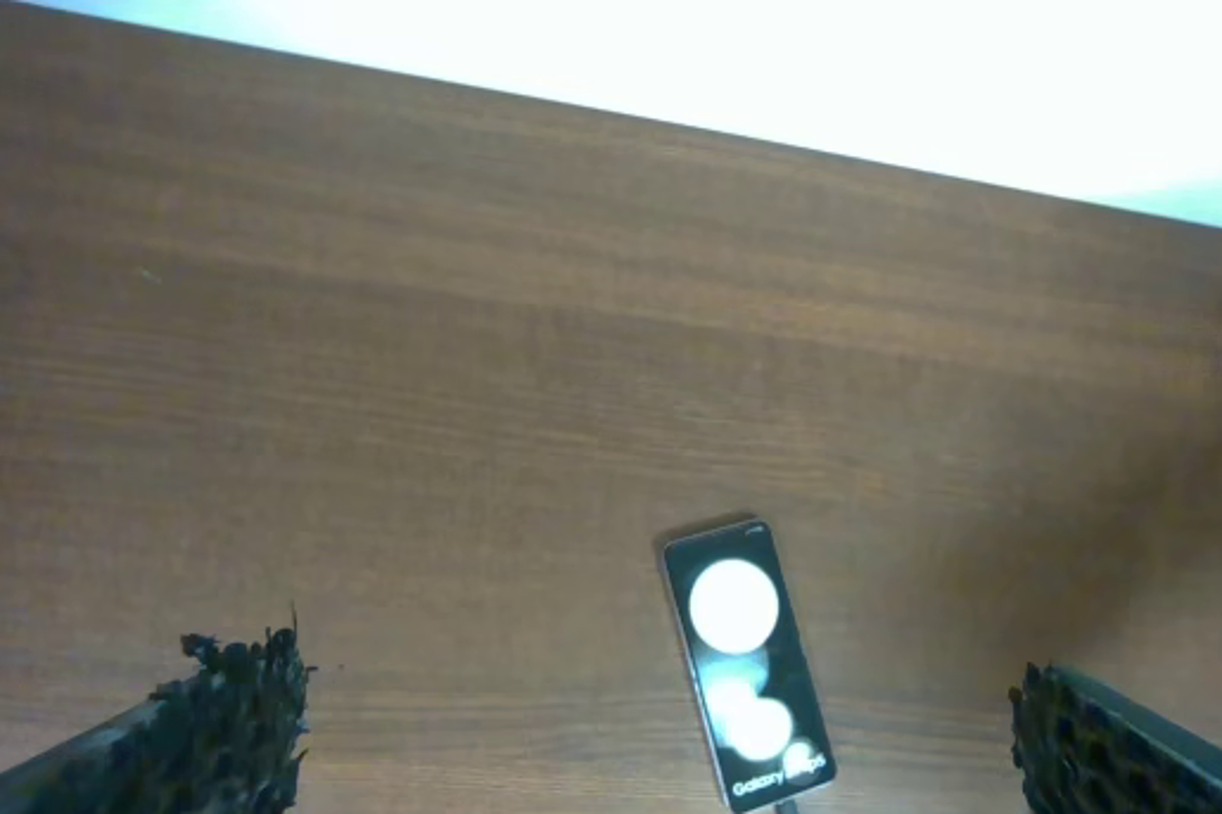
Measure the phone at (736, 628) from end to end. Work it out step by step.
Real span ≈ 16.6 cm
Edge pixels: (709, 528), (784, 798)
Span in the image = √((784 - 709)² + (798 - 528)²) = 280 px
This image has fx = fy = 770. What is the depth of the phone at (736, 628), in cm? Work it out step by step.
Distance = focal length · real span / span in the image = 770 · 16.6 / 280 = 45.7 cm
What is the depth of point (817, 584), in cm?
49.5
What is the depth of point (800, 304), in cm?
53.4
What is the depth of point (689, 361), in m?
0.509
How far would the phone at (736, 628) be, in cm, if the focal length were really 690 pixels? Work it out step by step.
Distance = focal length · real span / span in the image = 690 · 16.6 / 280 = 40.9 cm
